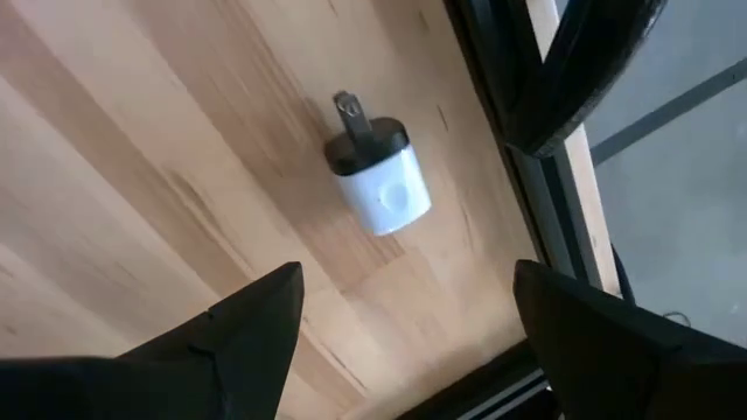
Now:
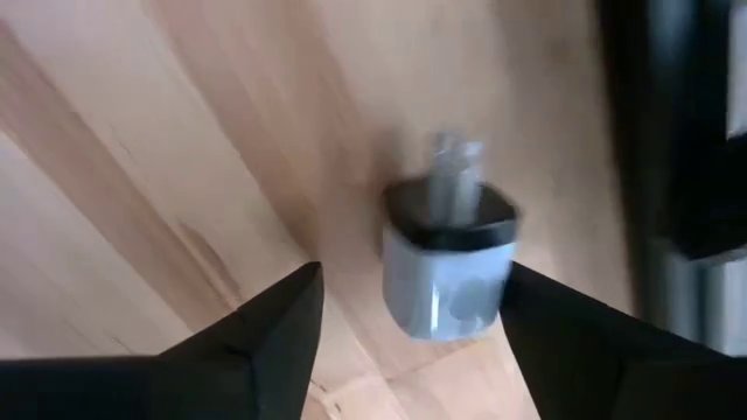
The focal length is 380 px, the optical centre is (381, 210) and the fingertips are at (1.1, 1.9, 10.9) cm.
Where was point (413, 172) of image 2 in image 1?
[337, 129]
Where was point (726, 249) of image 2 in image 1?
[549, 137]
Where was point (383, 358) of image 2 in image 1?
[334, 272]
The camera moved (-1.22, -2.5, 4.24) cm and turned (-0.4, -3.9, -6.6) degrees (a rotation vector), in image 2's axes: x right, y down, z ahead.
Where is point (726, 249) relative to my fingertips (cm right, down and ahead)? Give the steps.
Same point in image 1: (549, 137)
Lens distortion: small
Corrected for the turn = (549, 137) rotated by (0.4, 3.9, 6.6) degrees = (589, 154)
Shift in x = 589 - 726 = -137 px
Pixels from centre = 589 - 381 = 208 px
Depth = (focal length * move right - pixels from centre * move ahead) / shift = (380 * (-1.22) - 208 * 4.24) / (-137) = (-463.6 - 881.92) / (-137) = -1345.52 / (-137) = 9.8 cm
Right of the camera ~ 9.1 cm
Down from the camera ~ 1.0 cm
From the fingertips = (right, down, depth) - fingertips = (9.1, 1.0, 9.8) - (1.1, 1.9, 10.9) = (8.0, -0.9, -1.1) cm
Between the fingers? no
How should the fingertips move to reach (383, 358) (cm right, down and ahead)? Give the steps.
Same point in image 1: (334, 272)
Lens distortion: small
Corrected for the turn = (334, 272) rotated by (0.4, 3.9, 6.6) degrees = (353, 265)
Shift in y = 265 - 358 = -93 px
Pixels from centre = 265 - 210 = 55 px
Depth = (focal length * move down - pixels from centre * move ahead) / shift = (380 * (-2.5) - 55 * 4.24) / (-93) = (-950 - 233.2) / (-93) = -1183.2 / (-93) = 12.7 cm
Right of the camera = (x - centre x) * depth / focal length = (383 - 381) * 12.7 / 380 = 0.1 cm
Down from the camera = (y - centre y) * depth / focal length = (358 - 210) * 12.7 / 380 = 4.9 cm
From the fingertips = (right, down, depth) - fingertips = (0.1, 4.9, 12.7) - (1.1, 1.9, 10.9) = (-1.0, 3.0, 1.8) cm
Between the fingers? no
